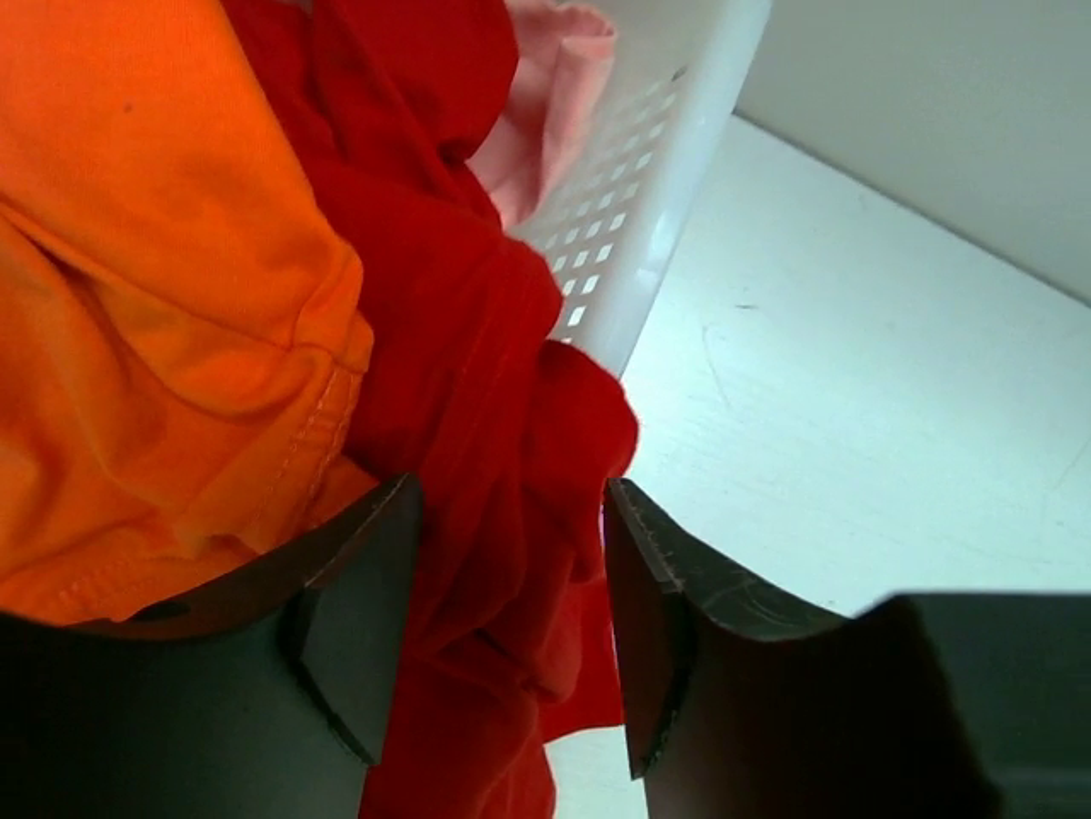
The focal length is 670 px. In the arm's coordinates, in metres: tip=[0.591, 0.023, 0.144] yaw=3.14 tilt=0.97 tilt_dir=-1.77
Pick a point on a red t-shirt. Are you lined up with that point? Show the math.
Red t-shirt: pixel (462, 342)
Where the gripper would land if it went straight down: (495, 488)
Offset right in the image ≈ -0.007 m
Offset up in the image ≈ 0.037 m
Image right, in the arm's axes = (cos(yaw), sin(yaw)) = (cos(3.14), sin(3.14)) = (-1.000, 0.002)
Image up, in the arm's axes = (-sin(yaw), cos(yaw)) = (-0.002, -1.000)
Move = offset right · image right + offset up · image up = -0.007 · (-1.000, 0.002) + 0.037 · (-0.002, -1.000) = (0.007, -0.037) m
New position = tip + move = (0.591, 0.023) + (0.007, -0.037) = (0.598, -0.014) m
Distance to move = √(0.007² + (-0.037)²) = 0.038 m
Lined up (within 0.02 m)? 0.038 ≥ 0.02, so no
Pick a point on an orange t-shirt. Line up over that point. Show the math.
Orange t-shirt: pixel (155, 256)
Where the gripper would land if it went straight down: (495, 488)
Offset right in the image ≈ -0.075 m
Offset up in the image ≈ 0.051 m
Image right, in the arm's axes = (cos(yaw), sin(yaw)) = (cos(3.14), sin(3.14)) = (-1.000, 0.002)
Image up, in the arm's axes = (-sin(yaw), cos(yaw)) = (-0.002, -1.000)
Move = offset right · image right + offset up · image up = -0.075 · (-1.000, 0.002) + 0.051 · (-0.002, -1.000) = (0.075, -0.051) m
New position = tip + move = (0.591, 0.023) + (0.075, -0.051) = (0.666, -0.028) m
Distance to move = √(0.075² + (-0.051)²) = 0.091 m
Lined up before the move (within 0.02 m)? 0.091 ≥ 0.02, so no
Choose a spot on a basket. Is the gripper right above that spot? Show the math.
Basket: pixel (665, 154)
Where the gripper would land if it went straight down: (495, 488)
Offset right in the image ≈ 0.050 m
Offset up in the image ≈ 0.092 m
Image right, in the arm's axes = (cos(yaw), sin(yaw)) = (cos(3.14), sin(3.14)) = (-1.000, 0.002)
Image up, in the arm's axes = (-sin(yaw), cos(yaw)) = (-0.002, -1.000)
Move = offset right · image right + offset up · image up = 0.050 · (-1.000, 0.002) + 0.092 · (-0.002, -1.000) = (-0.050, -0.092) m
New position = tip + move = (0.591, 0.023) + (-0.050, -0.092) = (0.541, -0.069) m
Distance to move = √((-0.050)² + (-0.092)²) = 0.105 m
Lined up (within 0.02 m)? 0.105 ≥ 0.02, so no
